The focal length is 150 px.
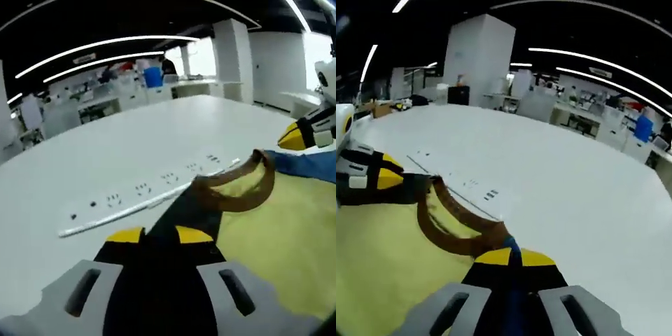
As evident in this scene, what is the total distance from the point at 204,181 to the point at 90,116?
4.328 metres

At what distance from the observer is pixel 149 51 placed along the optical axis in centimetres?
476.4

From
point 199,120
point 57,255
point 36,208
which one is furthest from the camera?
point 199,120

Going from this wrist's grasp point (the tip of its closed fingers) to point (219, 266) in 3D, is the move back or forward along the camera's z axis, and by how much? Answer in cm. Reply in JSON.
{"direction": "back", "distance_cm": 6.5}

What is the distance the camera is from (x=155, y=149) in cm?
29.3

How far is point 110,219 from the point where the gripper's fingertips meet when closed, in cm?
6.8

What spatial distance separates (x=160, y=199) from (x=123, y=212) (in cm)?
5.0

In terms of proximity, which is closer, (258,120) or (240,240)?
(240,240)

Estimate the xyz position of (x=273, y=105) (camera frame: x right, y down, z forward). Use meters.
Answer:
(3.224, -1.824, 3.372)

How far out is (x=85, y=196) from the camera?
0.197 metres

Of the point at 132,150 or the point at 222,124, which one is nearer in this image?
the point at 132,150

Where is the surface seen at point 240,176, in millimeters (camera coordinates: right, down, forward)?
(100, 11, 189)

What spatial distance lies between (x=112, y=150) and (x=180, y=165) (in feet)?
0.551

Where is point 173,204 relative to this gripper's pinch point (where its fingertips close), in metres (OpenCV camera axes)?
(0.017, -0.005, 0.044)

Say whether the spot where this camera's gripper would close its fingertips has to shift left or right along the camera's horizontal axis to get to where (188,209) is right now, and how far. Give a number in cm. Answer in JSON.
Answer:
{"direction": "right", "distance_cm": 3.3}

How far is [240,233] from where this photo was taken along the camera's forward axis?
124 millimetres

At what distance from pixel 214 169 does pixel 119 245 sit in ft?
0.579

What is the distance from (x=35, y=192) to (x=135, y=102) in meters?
1.919

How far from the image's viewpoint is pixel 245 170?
19.6 centimetres

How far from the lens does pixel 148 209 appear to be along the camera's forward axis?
0.558 feet

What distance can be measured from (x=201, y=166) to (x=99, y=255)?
7.52 inches

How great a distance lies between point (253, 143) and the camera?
0.272 metres

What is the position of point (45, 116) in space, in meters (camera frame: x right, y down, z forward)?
(-1.270, -0.545, 1.094)

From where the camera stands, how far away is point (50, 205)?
7.14 inches

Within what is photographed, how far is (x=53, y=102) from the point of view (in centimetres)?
139.9

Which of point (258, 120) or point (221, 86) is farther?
point (221, 86)

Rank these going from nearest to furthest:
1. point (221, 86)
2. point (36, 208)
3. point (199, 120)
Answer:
point (36, 208)
point (199, 120)
point (221, 86)
